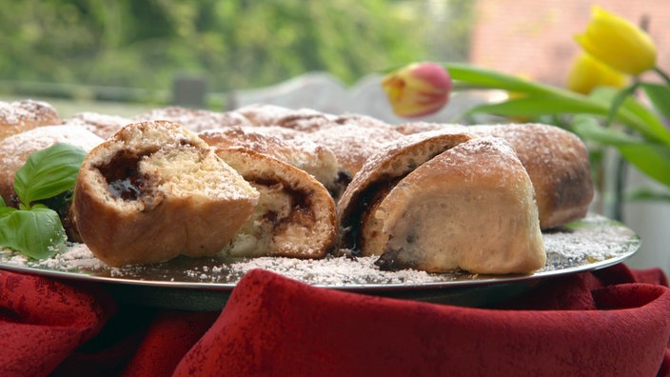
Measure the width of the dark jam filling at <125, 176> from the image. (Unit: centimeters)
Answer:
2.3 cm
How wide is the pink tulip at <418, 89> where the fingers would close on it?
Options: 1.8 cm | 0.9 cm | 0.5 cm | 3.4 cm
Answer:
3.4 cm
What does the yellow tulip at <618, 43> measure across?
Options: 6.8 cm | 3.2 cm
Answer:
3.2 cm
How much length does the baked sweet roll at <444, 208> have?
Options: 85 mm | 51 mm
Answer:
85 mm
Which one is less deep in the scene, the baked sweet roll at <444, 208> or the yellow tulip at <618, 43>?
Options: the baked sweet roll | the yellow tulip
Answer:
the baked sweet roll
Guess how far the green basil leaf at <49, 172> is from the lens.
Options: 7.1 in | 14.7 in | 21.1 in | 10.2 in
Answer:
21.1 in
